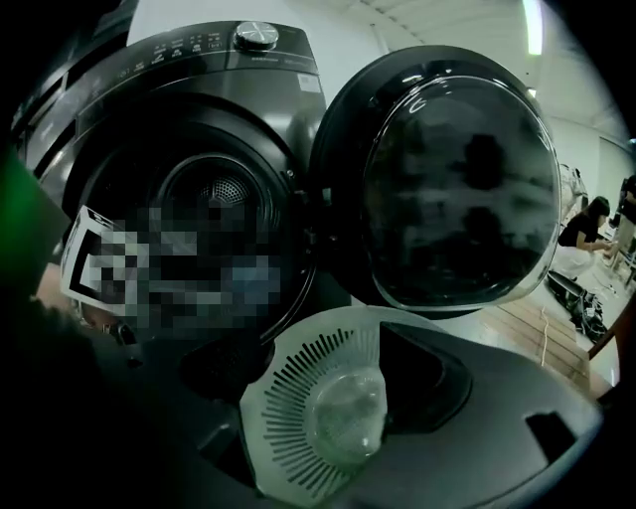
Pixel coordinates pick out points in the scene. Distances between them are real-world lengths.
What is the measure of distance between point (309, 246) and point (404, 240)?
0.16m

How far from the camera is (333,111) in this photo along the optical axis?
5.40 inches

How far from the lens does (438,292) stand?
0.17 m

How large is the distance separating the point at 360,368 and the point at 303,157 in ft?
1.72

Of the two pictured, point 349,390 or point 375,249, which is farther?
point 349,390

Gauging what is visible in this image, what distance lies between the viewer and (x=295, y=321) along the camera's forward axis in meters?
0.31

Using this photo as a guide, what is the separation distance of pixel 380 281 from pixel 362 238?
0.06m

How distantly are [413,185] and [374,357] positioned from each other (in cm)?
39.5

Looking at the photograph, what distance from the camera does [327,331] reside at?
289mm

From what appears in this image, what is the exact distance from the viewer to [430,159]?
118mm

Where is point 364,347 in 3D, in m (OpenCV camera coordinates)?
(0.109, 0.231, 0.317)

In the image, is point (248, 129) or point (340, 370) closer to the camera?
point (248, 129)

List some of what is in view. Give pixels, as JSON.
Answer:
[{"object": "basket", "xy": [299, 399]}]

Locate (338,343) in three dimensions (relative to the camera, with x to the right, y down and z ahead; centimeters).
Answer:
(4.5, 21.3, 31.4)

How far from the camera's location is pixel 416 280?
0.18m

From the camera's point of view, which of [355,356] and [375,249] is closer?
[375,249]

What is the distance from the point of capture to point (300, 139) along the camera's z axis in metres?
0.20

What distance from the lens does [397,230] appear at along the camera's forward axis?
160 mm
